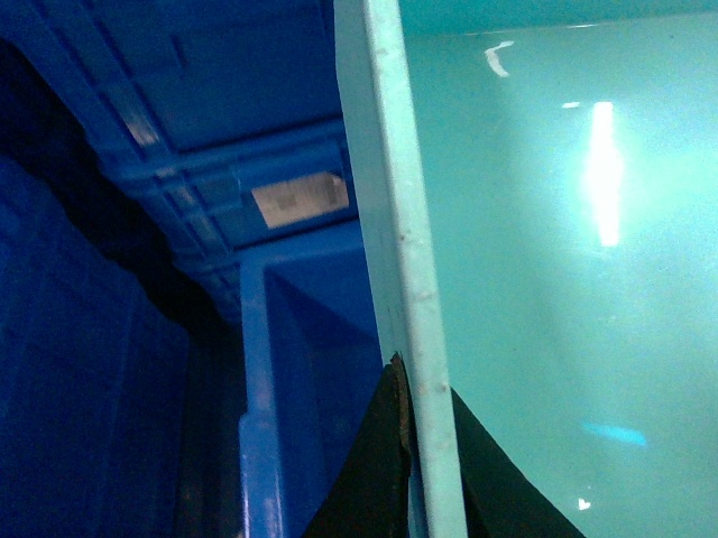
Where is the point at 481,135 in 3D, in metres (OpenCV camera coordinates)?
(0.042, -0.054, 0.168)

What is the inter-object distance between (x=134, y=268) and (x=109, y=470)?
22.8cm

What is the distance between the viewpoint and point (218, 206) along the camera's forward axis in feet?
1.480

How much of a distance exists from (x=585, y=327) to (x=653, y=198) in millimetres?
56

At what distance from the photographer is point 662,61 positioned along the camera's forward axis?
181 mm

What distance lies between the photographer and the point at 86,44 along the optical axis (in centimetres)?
30.6

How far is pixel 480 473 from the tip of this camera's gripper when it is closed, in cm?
3.4

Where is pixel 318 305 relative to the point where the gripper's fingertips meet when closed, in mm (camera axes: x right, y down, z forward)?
(-50, -1, 268)

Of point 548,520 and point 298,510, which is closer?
point 548,520

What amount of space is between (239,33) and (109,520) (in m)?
0.439

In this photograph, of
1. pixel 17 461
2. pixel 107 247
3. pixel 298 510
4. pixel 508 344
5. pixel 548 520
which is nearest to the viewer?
pixel 548 520

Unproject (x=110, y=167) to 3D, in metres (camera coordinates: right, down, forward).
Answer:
(-0.220, -0.096, 0.386)

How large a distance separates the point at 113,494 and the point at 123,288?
20.8 centimetres

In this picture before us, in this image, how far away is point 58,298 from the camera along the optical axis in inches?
15.49

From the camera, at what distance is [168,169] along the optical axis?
39.4 cm

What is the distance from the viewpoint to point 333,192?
0.479m

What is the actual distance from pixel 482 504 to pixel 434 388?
1.7 cm

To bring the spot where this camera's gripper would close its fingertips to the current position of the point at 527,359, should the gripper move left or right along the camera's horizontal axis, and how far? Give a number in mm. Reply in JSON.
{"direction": "right", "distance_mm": 45}

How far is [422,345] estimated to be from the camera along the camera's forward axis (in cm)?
6.8

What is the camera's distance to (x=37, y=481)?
0.345 m

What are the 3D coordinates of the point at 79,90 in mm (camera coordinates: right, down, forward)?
(-211, -138, 330)

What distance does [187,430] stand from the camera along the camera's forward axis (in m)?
0.595

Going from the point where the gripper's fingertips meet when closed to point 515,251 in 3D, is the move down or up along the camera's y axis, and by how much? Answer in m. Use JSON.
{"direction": "up", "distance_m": 0.032}

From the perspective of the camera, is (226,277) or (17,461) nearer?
(17,461)

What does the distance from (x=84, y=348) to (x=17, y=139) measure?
19.1 cm

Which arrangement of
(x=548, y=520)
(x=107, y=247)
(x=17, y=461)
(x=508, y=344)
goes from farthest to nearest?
(x=107, y=247)
(x=17, y=461)
(x=508, y=344)
(x=548, y=520)
